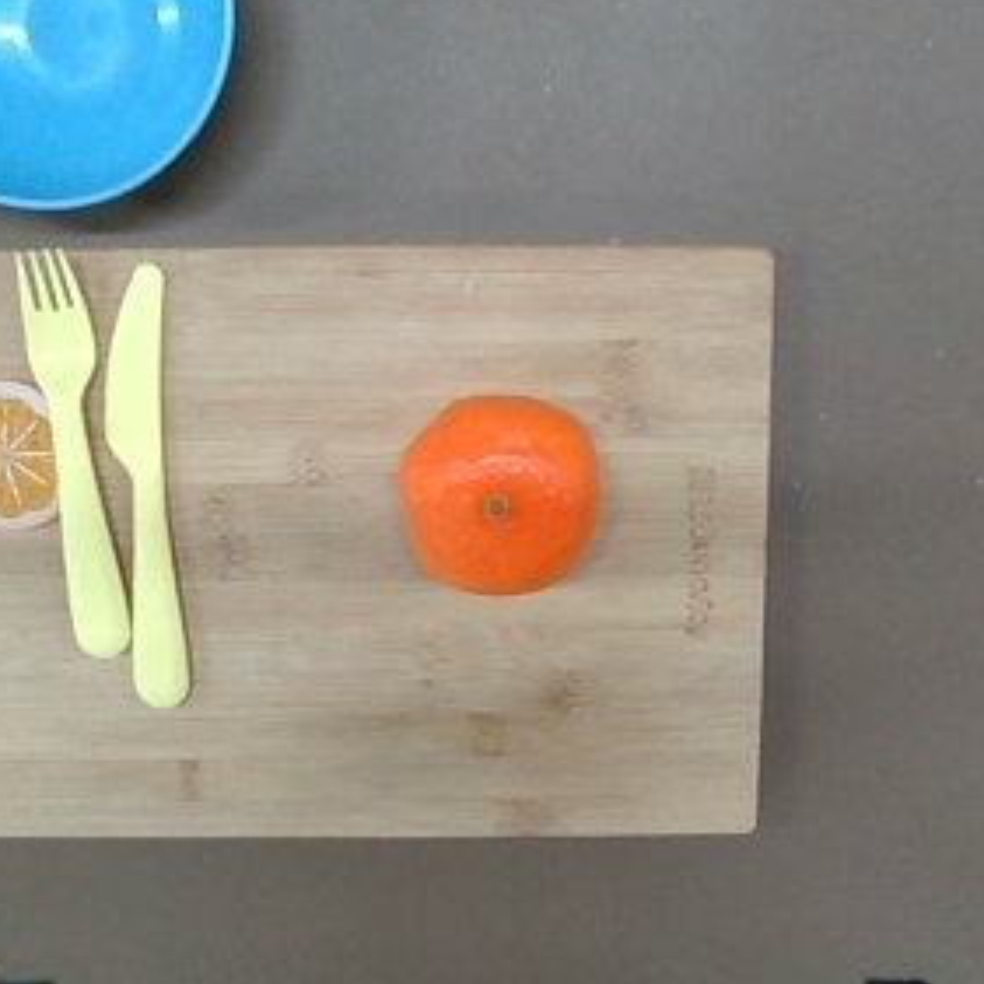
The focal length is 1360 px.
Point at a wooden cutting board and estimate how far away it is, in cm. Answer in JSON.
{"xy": [372, 702], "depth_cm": 54.4}
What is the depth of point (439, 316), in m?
0.51
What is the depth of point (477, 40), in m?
0.51
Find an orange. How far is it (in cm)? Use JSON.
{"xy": [506, 474], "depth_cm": 46.8}
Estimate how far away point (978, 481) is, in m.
0.54
